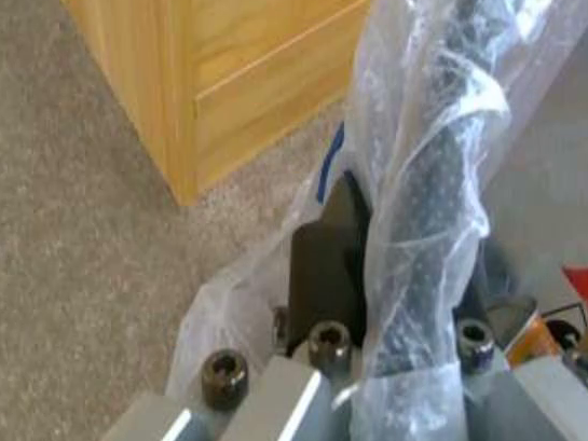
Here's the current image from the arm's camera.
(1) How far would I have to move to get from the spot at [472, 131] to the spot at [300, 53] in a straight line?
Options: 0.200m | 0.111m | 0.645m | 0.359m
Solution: 0.359m
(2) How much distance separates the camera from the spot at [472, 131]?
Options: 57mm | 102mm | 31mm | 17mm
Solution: 102mm
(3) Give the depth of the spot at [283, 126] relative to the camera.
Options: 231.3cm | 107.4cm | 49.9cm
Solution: 49.9cm
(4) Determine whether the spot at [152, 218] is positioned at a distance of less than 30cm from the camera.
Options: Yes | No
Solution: No
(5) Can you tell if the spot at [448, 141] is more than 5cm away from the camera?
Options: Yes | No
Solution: Yes
